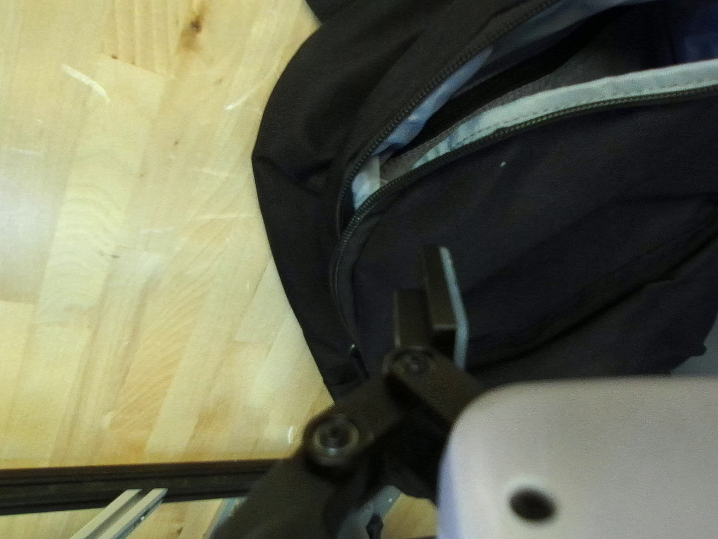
- the surface at [10, 27] to the surface at [201, 372] dist: 22.3 centimeters
- the surface at [666, 517] z-depth: 6.2 centimeters
- range delta the surface at [233, 501] minus the surface at [213, 409]: 6.5 centimeters
- nearer the camera, the surface at [10, 27] or the surface at [25, 413]: the surface at [10, 27]
- straight-line distance the surface at [25, 413] to the surface at [213, 409]: 11.3 centimeters
- depth to the surface at [122, 179]: 26.7 centimeters
- Euclidean distance the surface at [233, 501] to the surface at [122, 179]: 30.2 centimeters
